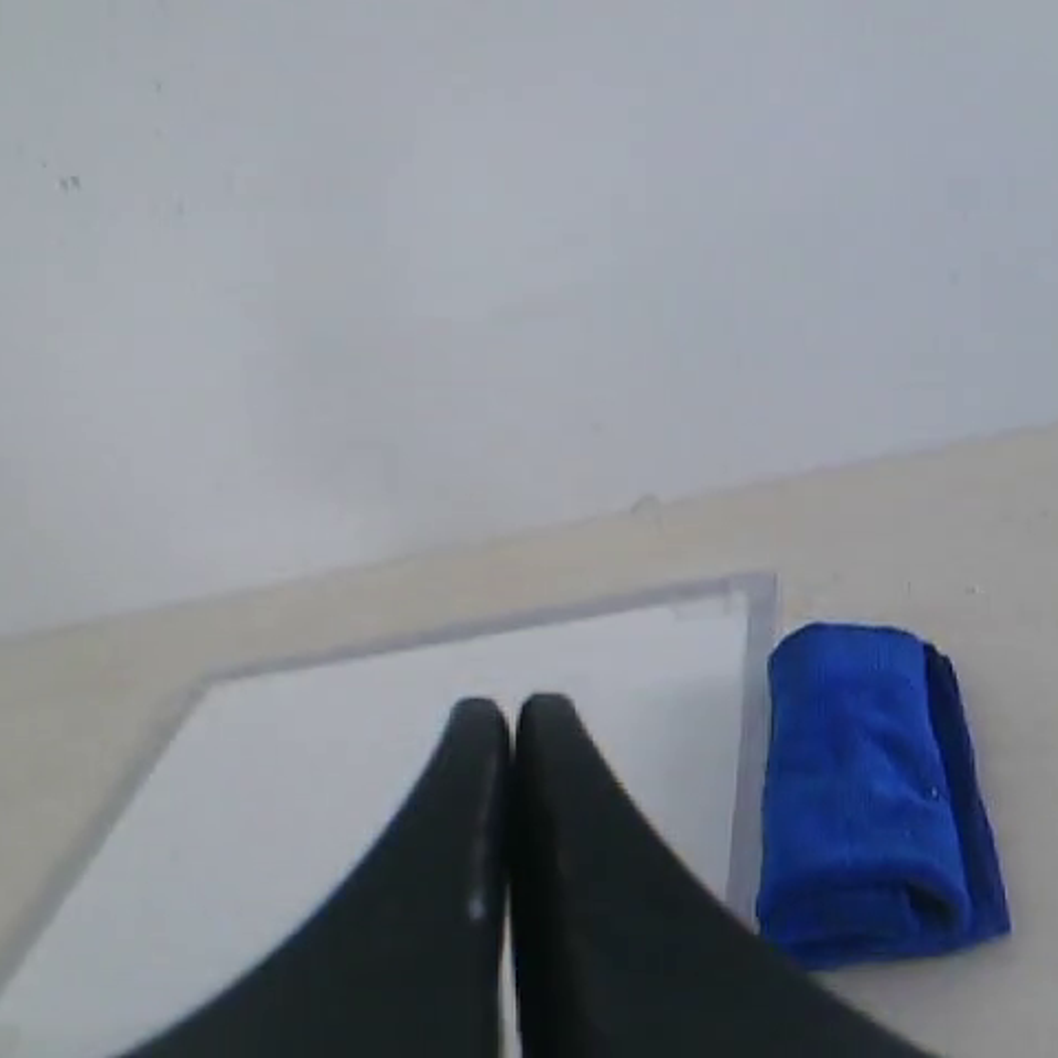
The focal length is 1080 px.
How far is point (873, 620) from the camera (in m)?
0.544
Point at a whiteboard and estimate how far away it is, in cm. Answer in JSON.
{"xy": [371, 752], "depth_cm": 61.1}
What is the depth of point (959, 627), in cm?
51.8
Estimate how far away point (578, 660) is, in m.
0.610
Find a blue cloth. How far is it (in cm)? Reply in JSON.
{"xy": [873, 796], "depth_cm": 40.6}
